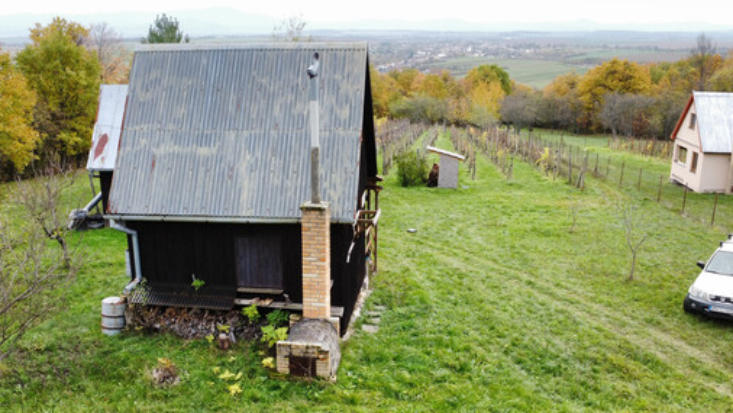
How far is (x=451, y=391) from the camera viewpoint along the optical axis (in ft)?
30.5

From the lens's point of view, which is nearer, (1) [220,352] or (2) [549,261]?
(1) [220,352]

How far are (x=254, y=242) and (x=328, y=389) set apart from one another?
3.18m

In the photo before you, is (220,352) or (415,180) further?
(415,180)

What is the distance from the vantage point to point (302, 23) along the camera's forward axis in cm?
4315

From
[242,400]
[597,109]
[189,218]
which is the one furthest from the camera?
[597,109]

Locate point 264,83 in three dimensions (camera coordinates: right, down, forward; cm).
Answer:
(-203, -244, 1122)

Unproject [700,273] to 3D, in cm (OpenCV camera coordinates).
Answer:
(872, 175, 1490)

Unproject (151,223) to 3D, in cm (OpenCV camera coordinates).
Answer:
(-416, 34, 1077)

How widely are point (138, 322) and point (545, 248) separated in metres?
12.6

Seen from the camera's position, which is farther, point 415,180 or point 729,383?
point 415,180

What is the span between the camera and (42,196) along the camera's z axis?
49.7ft

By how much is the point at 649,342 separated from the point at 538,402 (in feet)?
13.2

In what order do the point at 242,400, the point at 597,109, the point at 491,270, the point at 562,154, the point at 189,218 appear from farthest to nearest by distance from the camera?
the point at 597,109 > the point at 562,154 > the point at 491,270 > the point at 189,218 > the point at 242,400

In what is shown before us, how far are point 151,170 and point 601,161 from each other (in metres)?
35.1

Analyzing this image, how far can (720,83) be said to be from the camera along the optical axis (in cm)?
5484

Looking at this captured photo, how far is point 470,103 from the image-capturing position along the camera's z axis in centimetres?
6405

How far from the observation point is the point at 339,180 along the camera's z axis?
33.5 feet

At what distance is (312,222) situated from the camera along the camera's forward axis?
9.51 metres

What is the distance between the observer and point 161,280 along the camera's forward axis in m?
11.0

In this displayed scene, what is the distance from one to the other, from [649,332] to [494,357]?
3985 millimetres

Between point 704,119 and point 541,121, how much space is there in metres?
40.6

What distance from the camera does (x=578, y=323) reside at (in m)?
12.6
